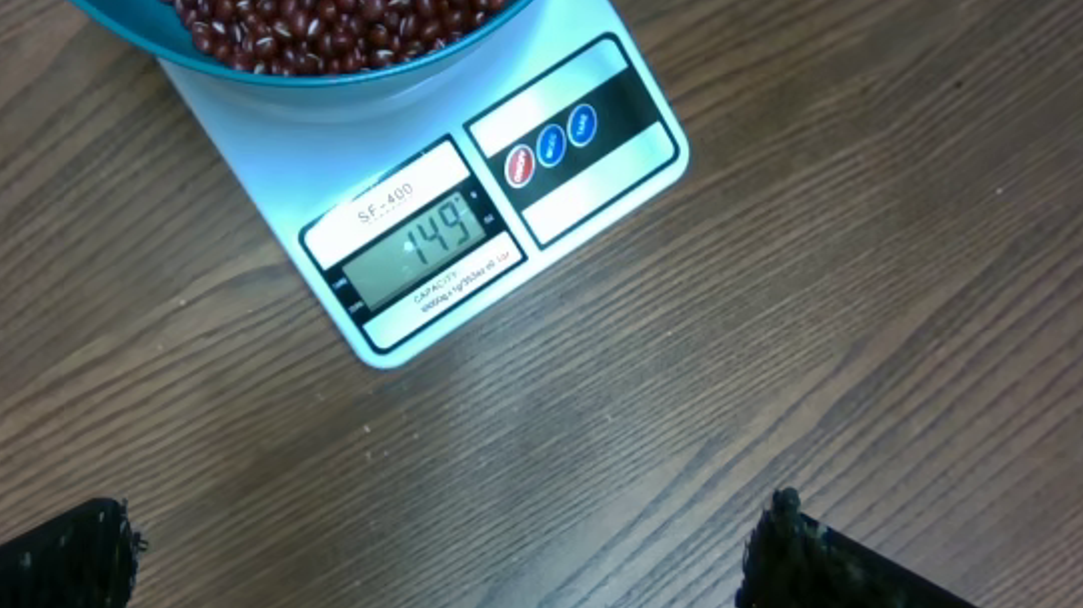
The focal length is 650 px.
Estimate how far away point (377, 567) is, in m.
0.263
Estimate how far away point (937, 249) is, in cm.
27.8
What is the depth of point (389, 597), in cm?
26.3
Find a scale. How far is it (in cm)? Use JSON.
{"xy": [433, 189], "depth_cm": 24.3}
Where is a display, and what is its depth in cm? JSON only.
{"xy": [441, 233], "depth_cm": 24.7}
